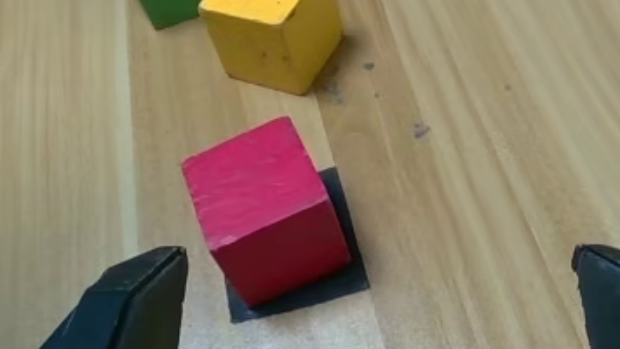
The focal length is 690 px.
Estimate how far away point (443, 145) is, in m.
0.262
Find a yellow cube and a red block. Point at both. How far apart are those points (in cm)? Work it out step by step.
Yellow cube: at (270, 13), depth ≈ 26.5 cm
Red block: at (274, 236), depth ≈ 21.8 cm
Gap across the image ≈ 8.7 cm
Depth gap = 26.5 - 21.8 = 4.7 cm
Distance = sqrt(gap across the image^2 + depth gap^2) = sqrt(8.7^2 + 4.7^2) = 9.9 cm
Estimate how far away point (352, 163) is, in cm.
26.7
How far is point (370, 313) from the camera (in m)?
0.231
